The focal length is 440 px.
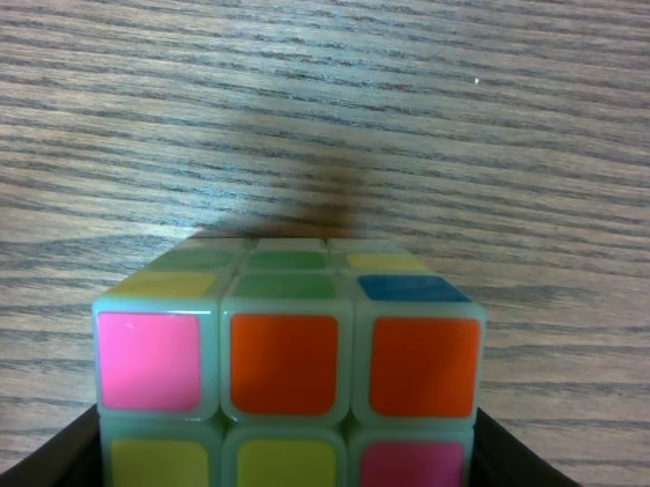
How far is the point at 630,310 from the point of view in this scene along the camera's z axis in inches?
4.95

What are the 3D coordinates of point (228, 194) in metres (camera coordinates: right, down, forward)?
(-0.025, -0.013, 0.112)

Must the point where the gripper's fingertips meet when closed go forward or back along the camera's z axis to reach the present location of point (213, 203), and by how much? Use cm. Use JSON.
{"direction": "forward", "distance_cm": 1.8}

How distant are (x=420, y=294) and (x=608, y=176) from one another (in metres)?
0.081

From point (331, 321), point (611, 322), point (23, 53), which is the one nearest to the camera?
point (331, 321)

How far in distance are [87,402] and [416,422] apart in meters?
0.099

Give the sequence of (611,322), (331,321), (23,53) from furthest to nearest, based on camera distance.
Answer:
(611,322), (23,53), (331,321)

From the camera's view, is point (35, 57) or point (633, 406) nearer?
point (35, 57)

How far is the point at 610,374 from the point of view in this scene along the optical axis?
12.8 centimetres

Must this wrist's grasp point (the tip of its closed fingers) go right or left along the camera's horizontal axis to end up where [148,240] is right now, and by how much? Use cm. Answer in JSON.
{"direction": "left", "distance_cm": 3.7}

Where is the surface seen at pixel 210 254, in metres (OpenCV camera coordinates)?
(-0.025, 0.003, 0.094)

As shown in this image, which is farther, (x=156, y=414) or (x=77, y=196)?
(x=77, y=196)

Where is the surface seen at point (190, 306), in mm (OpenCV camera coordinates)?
(-19, 9, 60)

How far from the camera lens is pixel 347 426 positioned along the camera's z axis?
0.065 meters

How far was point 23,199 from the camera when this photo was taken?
108mm

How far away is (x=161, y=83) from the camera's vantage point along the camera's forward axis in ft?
0.349

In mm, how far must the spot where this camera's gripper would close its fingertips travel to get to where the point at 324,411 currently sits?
35

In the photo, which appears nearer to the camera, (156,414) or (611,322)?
(156,414)

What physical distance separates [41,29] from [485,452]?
0.131m

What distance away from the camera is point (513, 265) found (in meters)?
0.121

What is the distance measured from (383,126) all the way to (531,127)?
0.037 meters

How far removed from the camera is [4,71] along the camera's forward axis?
0.103m

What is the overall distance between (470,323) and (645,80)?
94 millimetres

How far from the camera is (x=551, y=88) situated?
0.114 m

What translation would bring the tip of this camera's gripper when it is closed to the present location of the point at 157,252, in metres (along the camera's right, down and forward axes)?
(-0.035, -0.032, 0.019)

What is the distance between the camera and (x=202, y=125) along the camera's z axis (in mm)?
109

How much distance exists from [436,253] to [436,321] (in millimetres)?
59
